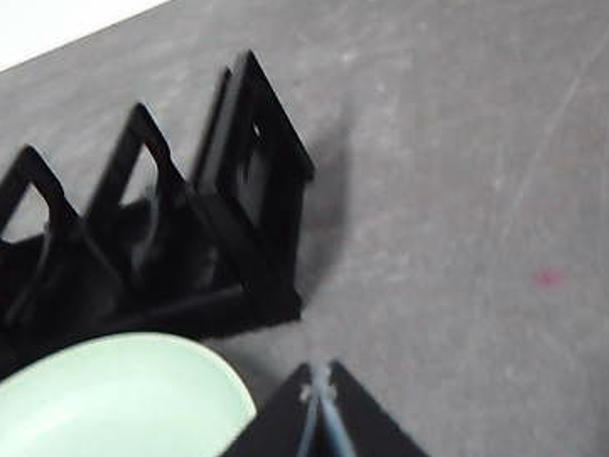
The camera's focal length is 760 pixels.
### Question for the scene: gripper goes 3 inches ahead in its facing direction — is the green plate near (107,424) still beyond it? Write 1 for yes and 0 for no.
1

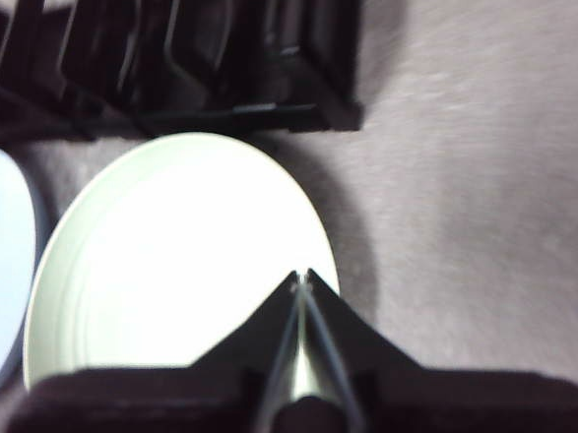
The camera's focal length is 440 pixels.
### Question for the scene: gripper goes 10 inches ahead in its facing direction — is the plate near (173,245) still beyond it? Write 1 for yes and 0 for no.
0

